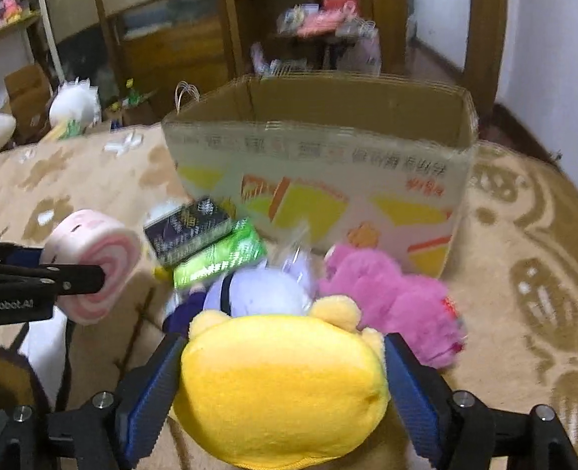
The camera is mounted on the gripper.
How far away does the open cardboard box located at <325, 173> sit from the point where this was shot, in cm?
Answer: ~20.1 centimeters.
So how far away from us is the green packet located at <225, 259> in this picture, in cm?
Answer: ~22.5 centimeters.
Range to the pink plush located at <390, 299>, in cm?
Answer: ~17.7 centimeters.
